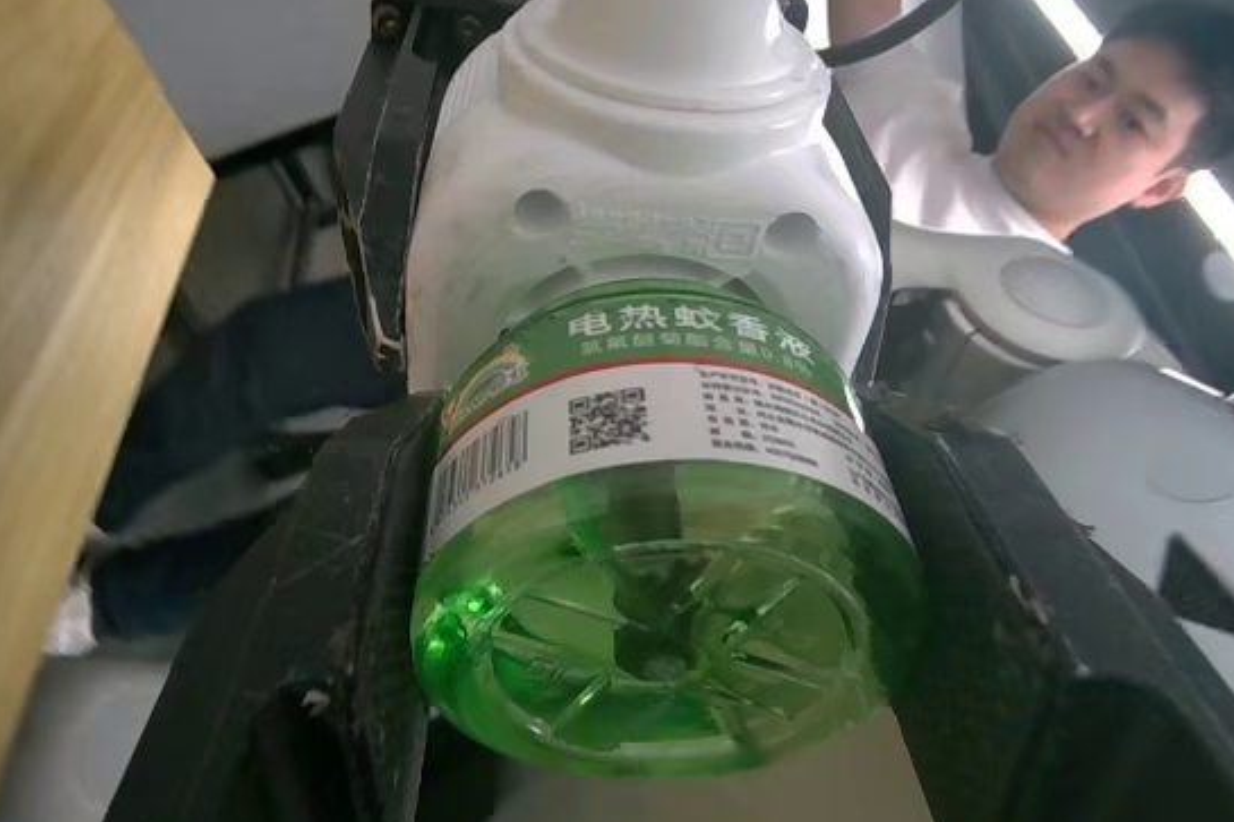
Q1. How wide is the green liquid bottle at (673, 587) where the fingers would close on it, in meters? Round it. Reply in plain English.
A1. To fit around the green liquid bottle at (673, 587), the fingers should spread 0.04 m.

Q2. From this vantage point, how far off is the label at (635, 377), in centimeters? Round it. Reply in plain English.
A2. The label at (635, 377) appears at a camera distance of 7 cm.

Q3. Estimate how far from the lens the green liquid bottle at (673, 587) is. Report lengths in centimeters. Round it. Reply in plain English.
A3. The green liquid bottle at (673, 587) appears at a camera distance of 7 cm.

